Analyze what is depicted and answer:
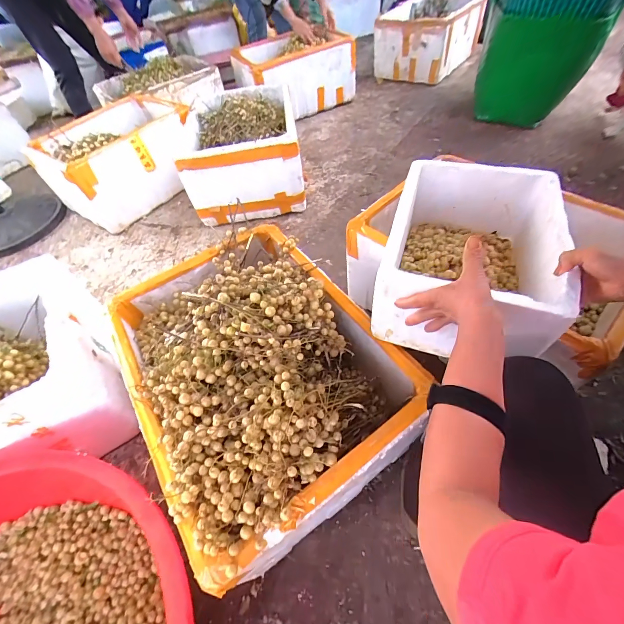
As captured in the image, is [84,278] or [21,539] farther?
[84,278]

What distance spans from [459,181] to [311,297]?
1.218ft

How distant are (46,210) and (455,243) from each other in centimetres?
169.8

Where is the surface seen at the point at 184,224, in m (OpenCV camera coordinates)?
(-0.537, -0.368, 1.347)

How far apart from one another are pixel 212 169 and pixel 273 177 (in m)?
0.205

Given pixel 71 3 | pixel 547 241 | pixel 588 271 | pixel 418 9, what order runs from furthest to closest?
1. pixel 418 9
2. pixel 71 3
3. pixel 547 241
4. pixel 588 271

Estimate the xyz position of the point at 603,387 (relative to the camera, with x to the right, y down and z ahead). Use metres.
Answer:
(0.712, 0.185, 0.783)

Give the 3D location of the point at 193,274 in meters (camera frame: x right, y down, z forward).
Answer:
(-0.286, -0.091, 0.773)

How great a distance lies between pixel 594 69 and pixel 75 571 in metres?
2.377

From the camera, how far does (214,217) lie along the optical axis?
1.241 metres

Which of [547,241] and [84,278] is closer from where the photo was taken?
[547,241]

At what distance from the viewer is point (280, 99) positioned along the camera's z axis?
4.471 ft

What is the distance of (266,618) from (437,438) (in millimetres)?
582

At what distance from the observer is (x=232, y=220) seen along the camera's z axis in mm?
1263

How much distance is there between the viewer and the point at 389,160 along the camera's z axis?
146.5 cm

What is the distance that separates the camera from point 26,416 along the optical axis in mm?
591

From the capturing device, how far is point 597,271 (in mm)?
415

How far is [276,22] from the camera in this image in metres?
1.768

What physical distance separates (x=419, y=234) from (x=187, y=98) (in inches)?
59.81

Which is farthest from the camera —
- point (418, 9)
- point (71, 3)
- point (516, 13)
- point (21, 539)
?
point (418, 9)

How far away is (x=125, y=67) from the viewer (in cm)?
152.6

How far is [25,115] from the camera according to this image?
1997 millimetres

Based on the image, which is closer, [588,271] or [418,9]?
[588,271]
